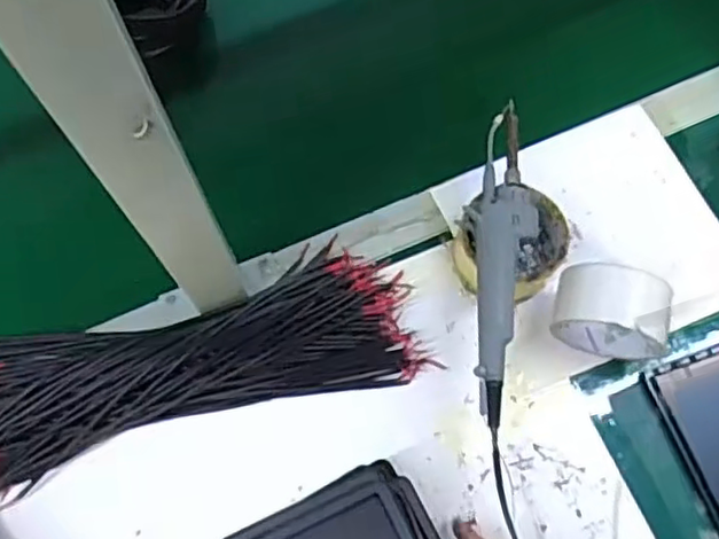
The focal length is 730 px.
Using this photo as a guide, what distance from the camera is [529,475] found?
562 mm

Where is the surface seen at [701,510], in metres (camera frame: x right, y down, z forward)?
(0.254, 0.179, 0.556)

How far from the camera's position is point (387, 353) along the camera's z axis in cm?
58.0

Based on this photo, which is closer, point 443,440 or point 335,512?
point 335,512

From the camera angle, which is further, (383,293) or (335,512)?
(383,293)

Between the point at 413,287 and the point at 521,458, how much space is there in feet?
0.510

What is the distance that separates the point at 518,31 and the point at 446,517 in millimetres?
512

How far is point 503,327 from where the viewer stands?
0.521 meters

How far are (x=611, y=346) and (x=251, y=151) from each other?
1.298 ft

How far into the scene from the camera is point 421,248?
0.615 metres

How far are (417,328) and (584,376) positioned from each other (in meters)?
0.137

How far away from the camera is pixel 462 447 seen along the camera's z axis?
570mm

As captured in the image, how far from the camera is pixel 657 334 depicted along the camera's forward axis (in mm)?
533

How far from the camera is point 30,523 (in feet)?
1.831

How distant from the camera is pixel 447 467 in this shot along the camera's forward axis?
22.08 inches

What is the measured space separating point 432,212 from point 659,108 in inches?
9.53

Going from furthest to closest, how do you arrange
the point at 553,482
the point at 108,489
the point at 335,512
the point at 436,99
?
the point at 436,99
the point at 108,489
the point at 553,482
the point at 335,512

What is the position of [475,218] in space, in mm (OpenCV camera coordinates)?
(87, -39, 558)

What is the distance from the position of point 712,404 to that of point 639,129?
24.2cm

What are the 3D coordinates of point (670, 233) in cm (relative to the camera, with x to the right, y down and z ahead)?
(26.4, -3.1, 63.5)

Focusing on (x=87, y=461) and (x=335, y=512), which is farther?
(x=87, y=461)

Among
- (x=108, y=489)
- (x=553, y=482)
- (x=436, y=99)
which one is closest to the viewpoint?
(x=553, y=482)

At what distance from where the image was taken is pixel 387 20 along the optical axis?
77.2cm
